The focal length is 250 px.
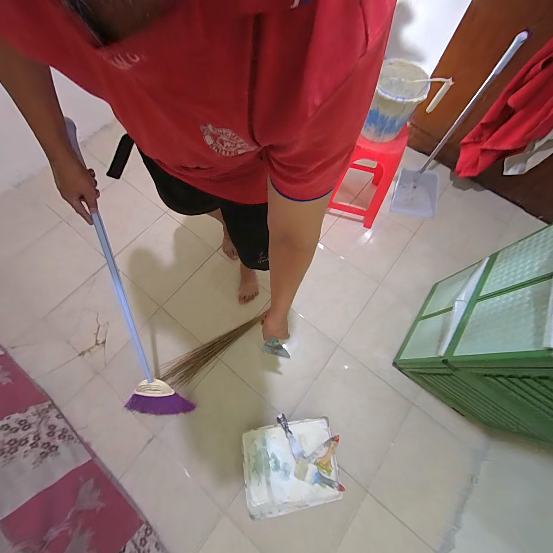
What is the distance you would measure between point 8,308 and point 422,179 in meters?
2.328

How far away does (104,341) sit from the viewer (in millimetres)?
1151

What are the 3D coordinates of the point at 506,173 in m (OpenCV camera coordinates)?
(1.290, -0.578, 1.376)

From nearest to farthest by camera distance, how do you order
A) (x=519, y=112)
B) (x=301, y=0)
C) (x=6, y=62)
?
(x=301, y=0) → (x=6, y=62) → (x=519, y=112)

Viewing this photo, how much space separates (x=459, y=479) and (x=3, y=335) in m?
2.045

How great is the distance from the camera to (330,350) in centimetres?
116.2

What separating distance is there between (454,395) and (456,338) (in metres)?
0.328

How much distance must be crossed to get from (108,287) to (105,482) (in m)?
0.802

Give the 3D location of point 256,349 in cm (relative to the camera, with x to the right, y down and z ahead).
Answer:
(-9.2, 34.4, 115.5)

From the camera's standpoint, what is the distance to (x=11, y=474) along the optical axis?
0.756 m

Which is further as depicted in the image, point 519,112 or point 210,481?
point 519,112

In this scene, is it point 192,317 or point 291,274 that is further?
point 192,317

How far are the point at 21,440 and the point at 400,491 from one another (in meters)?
1.441

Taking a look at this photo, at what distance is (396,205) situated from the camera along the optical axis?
1487mm

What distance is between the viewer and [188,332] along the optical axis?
1.186 meters

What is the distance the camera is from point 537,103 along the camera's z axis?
3.579 feet

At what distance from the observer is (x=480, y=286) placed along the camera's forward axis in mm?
855

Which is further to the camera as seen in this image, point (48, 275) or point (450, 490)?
point (48, 275)

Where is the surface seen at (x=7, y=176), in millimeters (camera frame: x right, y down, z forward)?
(-1611, -596, 1472)

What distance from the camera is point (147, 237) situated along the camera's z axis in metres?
1.318

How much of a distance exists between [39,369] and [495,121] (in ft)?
8.088

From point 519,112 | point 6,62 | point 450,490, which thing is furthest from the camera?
point 519,112

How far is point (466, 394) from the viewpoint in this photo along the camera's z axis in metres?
0.893
